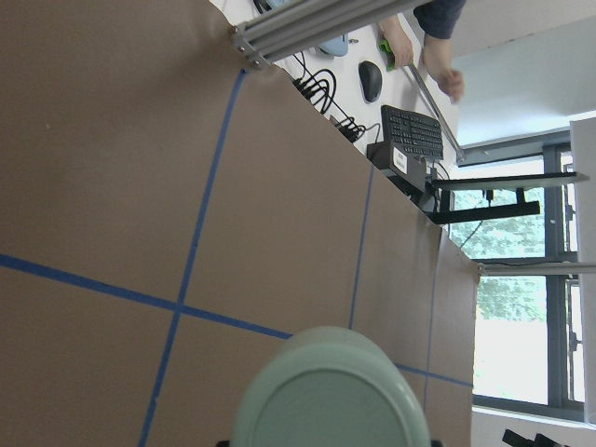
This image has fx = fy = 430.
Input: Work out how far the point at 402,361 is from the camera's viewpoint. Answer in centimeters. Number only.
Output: 97.4
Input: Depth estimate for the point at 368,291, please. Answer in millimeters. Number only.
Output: 869
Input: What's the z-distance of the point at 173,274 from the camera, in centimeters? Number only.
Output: 50.9
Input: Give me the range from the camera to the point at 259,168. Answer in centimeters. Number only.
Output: 63.9
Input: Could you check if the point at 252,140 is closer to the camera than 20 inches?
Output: no
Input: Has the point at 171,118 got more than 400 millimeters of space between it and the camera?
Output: yes
